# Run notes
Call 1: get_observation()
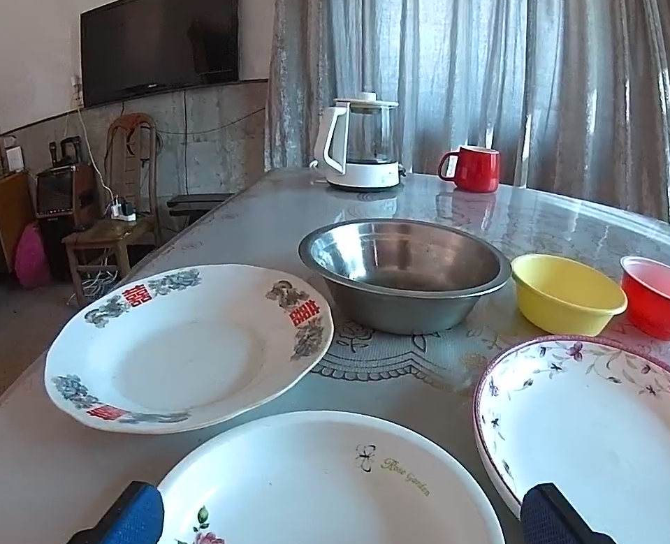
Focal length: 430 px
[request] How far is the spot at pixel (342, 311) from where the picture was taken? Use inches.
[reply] 13.6
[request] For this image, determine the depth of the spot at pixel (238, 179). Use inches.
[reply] 86.3
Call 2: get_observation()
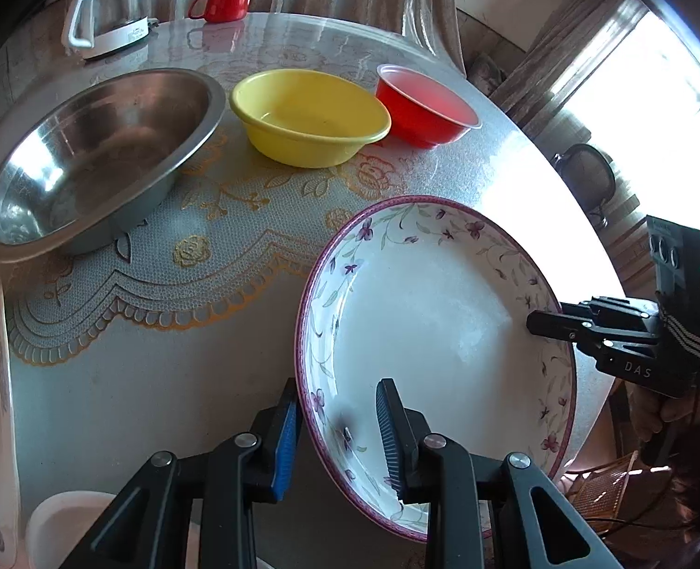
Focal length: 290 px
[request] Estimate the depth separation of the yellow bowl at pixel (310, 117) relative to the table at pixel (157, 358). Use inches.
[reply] 4.1
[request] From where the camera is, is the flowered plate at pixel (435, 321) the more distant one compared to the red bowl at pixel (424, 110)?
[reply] nope
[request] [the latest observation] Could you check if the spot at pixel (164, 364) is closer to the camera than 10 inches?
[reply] yep
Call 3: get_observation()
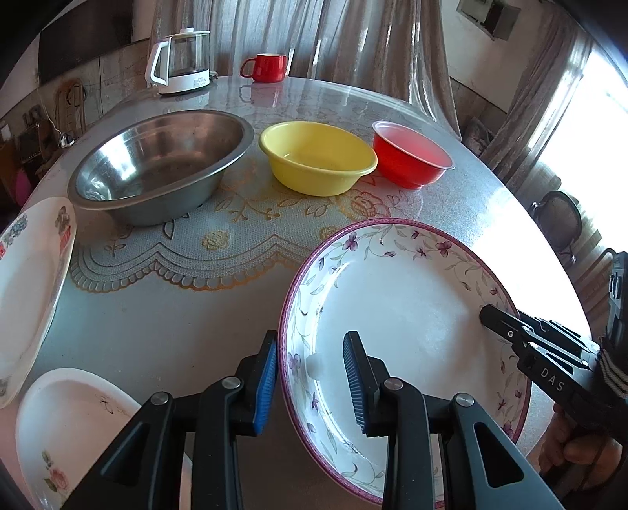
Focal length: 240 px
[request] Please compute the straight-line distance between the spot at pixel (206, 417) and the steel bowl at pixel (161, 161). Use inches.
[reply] 9.4
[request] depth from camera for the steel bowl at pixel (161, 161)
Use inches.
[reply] 7.5
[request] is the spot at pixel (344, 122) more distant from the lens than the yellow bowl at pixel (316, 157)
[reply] yep
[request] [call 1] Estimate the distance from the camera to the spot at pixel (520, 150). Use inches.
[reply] 70.7
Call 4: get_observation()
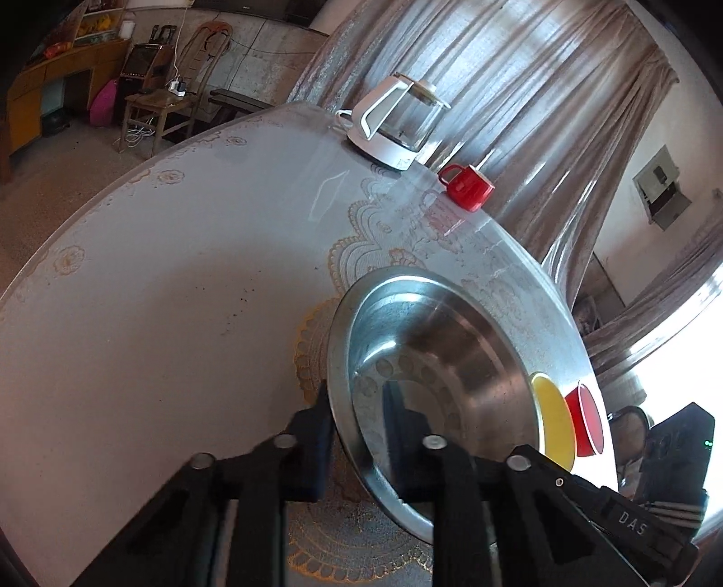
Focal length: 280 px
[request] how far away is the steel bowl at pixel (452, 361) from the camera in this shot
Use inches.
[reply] 7.9
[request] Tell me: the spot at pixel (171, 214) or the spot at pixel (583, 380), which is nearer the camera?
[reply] spot at pixel (171, 214)
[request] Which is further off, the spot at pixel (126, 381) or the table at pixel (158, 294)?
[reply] table at pixel (158, 294)
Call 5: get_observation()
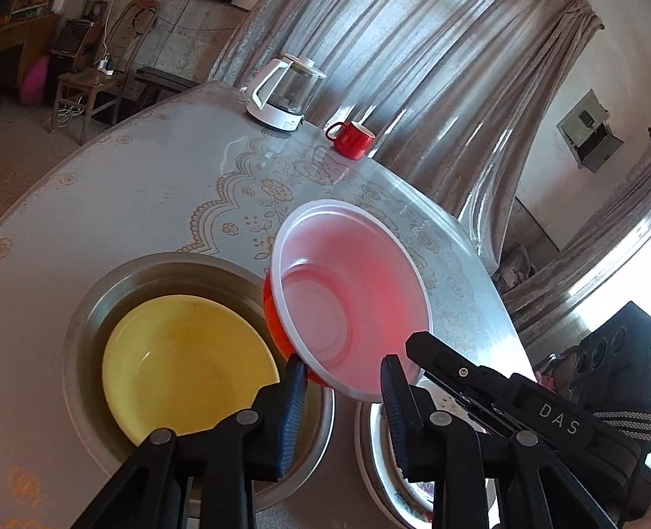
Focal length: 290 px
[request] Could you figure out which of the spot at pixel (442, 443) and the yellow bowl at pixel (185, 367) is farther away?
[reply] yellow bowl at pixel (185, 367)
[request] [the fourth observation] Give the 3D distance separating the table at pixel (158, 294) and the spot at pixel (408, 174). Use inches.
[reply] 19.3
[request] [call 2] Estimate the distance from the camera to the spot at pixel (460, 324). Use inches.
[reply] 6.8
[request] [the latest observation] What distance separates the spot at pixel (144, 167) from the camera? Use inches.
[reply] 12.0
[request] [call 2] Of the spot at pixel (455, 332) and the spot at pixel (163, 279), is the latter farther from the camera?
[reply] nope
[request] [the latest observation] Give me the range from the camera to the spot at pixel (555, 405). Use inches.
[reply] 3.1
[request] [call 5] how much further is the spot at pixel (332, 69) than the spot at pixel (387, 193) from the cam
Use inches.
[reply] 30.7
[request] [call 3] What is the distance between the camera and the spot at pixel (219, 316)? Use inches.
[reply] 5.5
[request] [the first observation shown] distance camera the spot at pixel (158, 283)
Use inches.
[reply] 13.3
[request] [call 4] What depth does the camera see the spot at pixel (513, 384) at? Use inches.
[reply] 7.1
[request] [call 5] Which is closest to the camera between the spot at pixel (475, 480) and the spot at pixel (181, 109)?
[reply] spot at pixel (475, 480)
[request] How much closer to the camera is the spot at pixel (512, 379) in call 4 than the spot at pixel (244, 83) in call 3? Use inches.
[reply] 11.2
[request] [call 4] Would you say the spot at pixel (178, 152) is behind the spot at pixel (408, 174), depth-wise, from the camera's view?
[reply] nope
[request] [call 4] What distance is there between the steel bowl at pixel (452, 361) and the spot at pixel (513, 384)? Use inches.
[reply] 2.0
